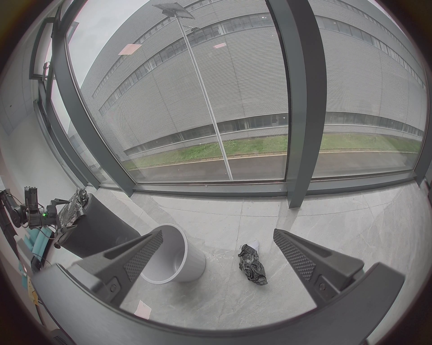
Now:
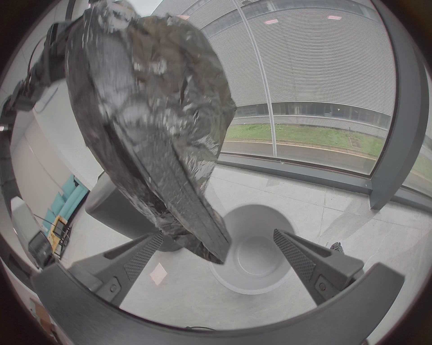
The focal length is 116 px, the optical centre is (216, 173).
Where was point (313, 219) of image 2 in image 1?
[233, 228]
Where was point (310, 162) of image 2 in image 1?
[229, 181]
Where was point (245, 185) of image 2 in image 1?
[180, 208]
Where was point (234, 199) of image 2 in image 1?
[172, 221]
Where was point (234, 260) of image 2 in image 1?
[174, 269]
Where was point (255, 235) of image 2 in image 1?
[184, 247]
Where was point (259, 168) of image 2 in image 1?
[190, 192]
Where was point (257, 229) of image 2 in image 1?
[181, 242]
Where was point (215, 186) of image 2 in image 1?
[159, 212]
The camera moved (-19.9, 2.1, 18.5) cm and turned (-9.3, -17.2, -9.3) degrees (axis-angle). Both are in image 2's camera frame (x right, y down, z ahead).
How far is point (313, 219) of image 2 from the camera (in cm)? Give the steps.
Same point in image 1: (233, 228)
Lens distortion: too large to triangulate
Depth by eye ≈ 38.4 cm
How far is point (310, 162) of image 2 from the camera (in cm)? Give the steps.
Same point in image 1: (229, 181)
Lens distortion: too large to triangulate
Depth by eye ≈ 51.4 cm
